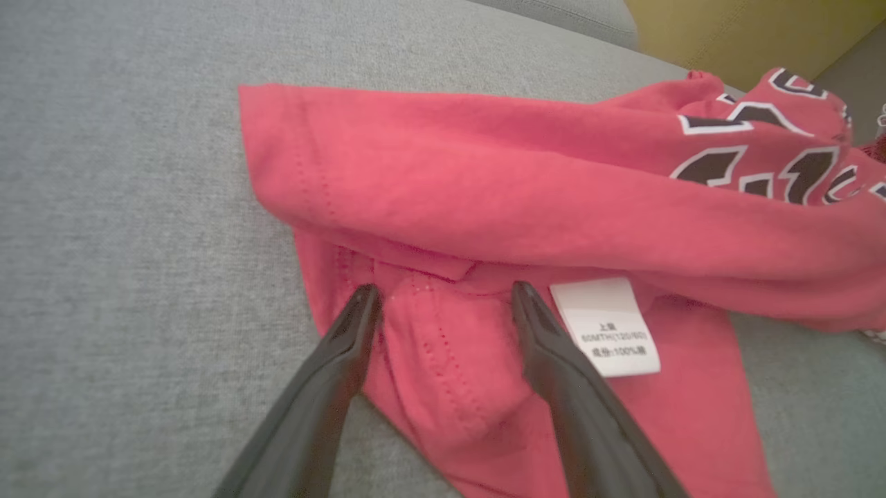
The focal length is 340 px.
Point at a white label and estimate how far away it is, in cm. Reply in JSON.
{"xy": [598, 306], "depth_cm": 10.6}
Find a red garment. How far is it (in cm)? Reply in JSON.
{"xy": [447, 196], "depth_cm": 9.1}
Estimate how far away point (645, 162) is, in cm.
11.9
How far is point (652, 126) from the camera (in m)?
0.113
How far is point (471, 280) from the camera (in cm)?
10.8
